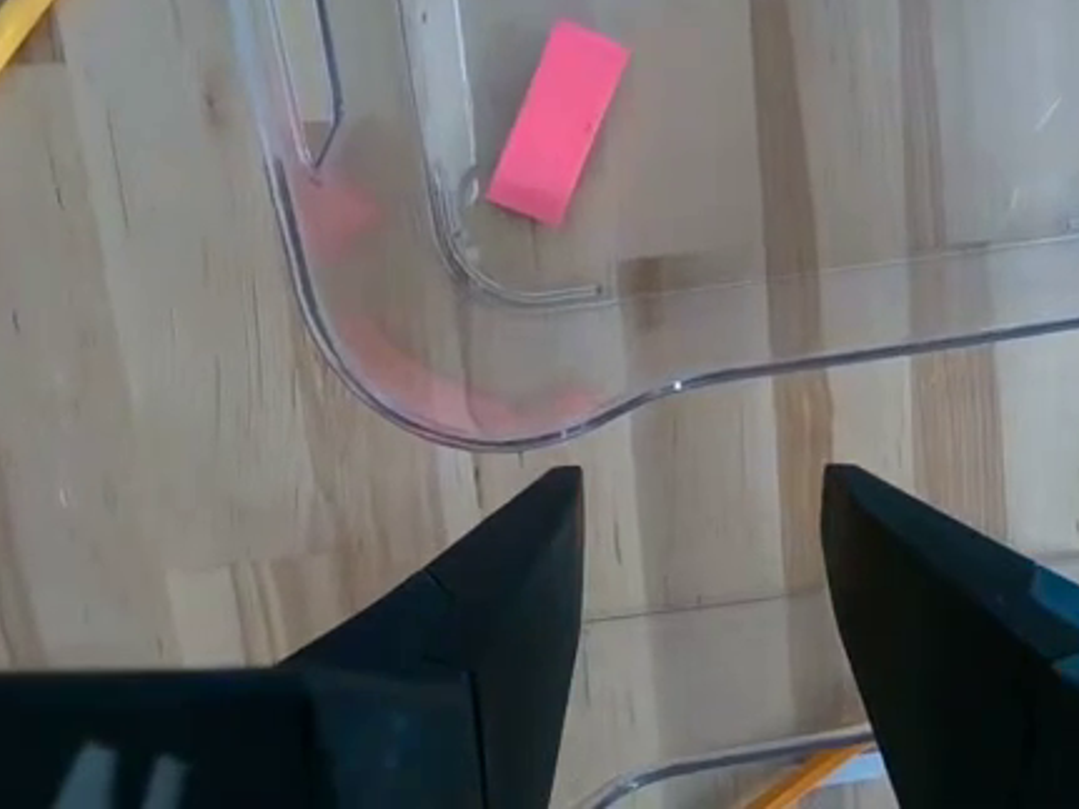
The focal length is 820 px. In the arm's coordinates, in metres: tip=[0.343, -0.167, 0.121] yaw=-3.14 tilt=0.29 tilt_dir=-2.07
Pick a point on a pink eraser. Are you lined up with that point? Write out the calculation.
Pink eraser: at (559, 121)
Going straight down, the gripper lands at: (607, 378)
Gap right in the image ≈ -0.014 m
Gap up in the image ≈ 0.071 m
Image right, in the arm's axes = (cos(yaw), sin(yaw)) = (cos(-3.14), sin(-3.14)) = (-1.000, -0.002)
Image up, in the arm's axes = (-sin(yaw), cos(yaw)) = (0.002, -1.000)
Move = gap right × image right + gap up × image up = -0.014 × (-1.000, -0.002) + 0.071 × (0.002, -1.000) = (0.014, -0.071) m
Target = tip + move = (0.343, -0.167) + (0.014, -0.071) = (0.357, -0.238) m
Distance to move = √(0.014² + (-0.071)²) = 0.072 m
Lined up (within 0.02 m)? 0.072 ≥ 0.02, so no
